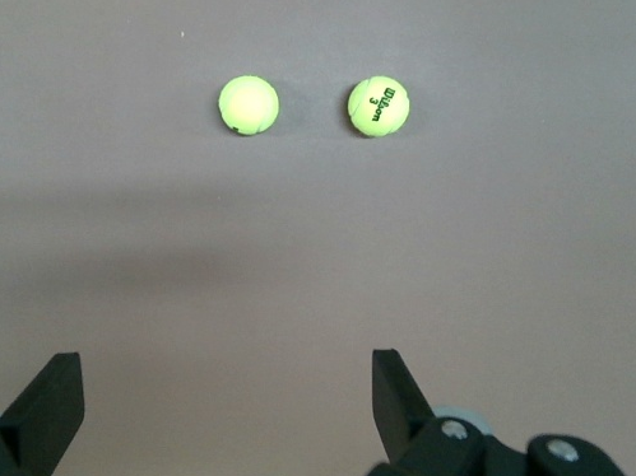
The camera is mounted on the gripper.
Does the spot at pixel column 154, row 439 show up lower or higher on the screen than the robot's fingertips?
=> lower
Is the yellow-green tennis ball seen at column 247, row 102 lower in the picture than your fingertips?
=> no
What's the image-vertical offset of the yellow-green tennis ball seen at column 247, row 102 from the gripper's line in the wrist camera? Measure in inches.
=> up 3.9in
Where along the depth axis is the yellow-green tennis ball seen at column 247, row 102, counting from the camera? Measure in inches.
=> 21.0in
